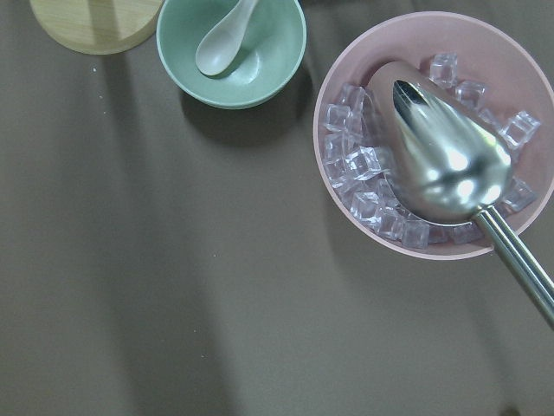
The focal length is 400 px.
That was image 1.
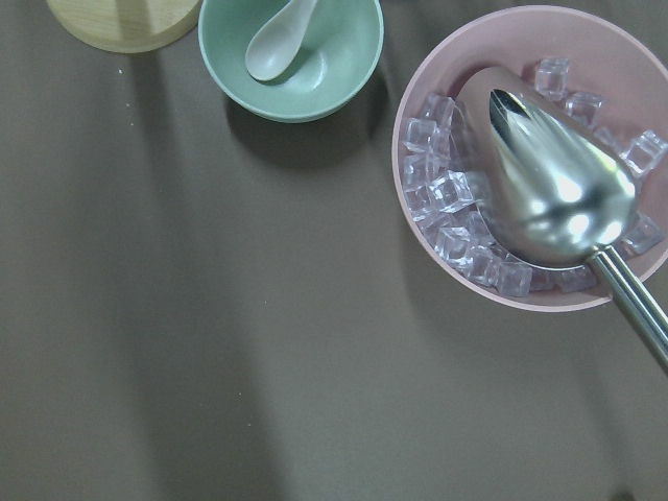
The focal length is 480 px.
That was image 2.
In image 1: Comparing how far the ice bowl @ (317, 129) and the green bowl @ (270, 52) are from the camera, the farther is the green bowl.
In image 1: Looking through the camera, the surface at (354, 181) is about 34.9 cm away.
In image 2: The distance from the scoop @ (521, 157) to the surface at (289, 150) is 18.2 cm.
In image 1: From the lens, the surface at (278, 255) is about 39.8 cm away.
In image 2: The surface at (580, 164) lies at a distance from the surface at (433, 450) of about 23.9 cm.
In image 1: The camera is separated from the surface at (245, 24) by 38.8 cm.
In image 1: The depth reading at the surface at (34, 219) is 39.6 cm.
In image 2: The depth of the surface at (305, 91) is 40.3 cm.
